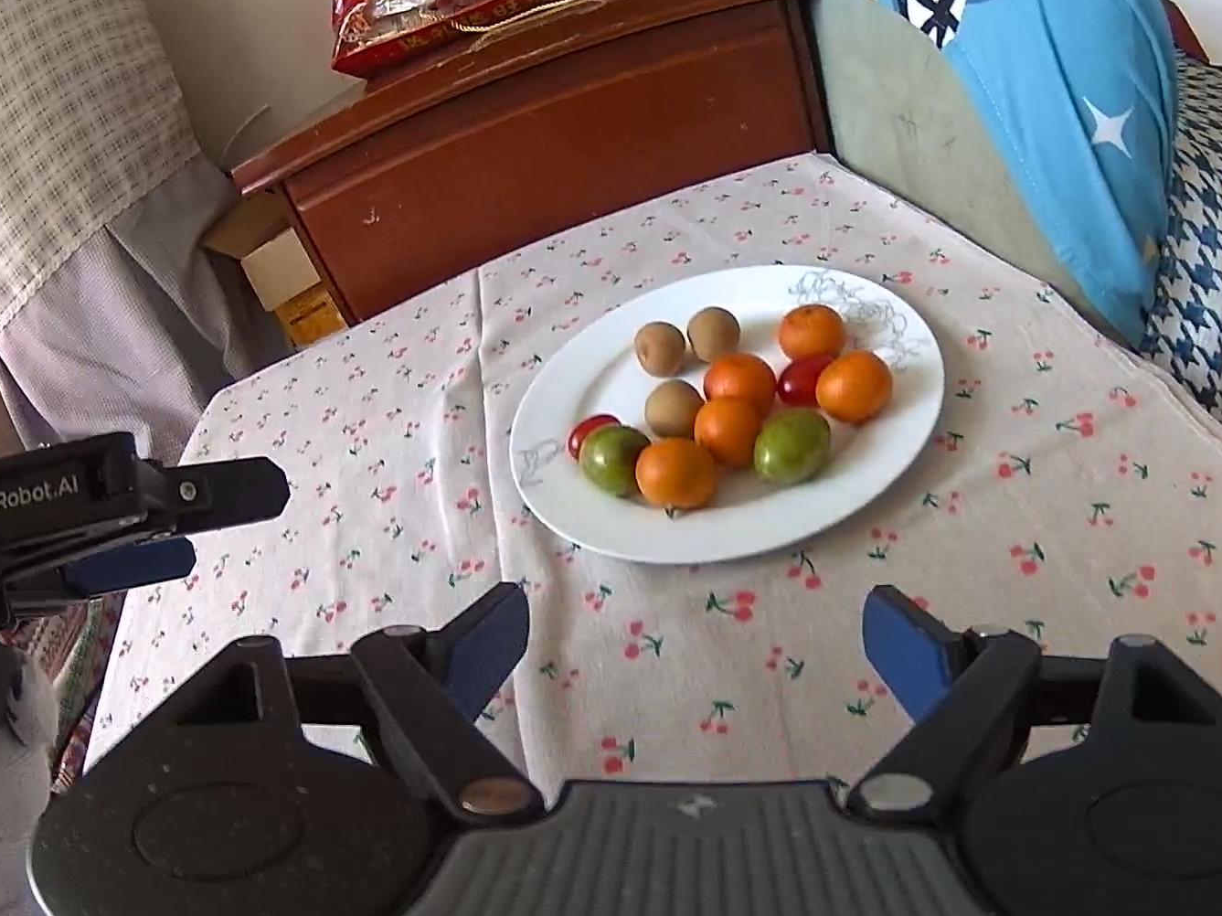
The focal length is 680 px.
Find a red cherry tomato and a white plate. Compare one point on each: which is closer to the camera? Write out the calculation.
Red cherry tomato: at (589, 425), depth ≈ 30.1 cm
White plate: at (594, 376), depth ≈ 35.1 cm
Depths: 30.1 < 35.1
Answer: red cherry tomato
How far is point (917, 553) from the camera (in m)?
0.23
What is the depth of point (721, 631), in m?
0.23
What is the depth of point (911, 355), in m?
0.29
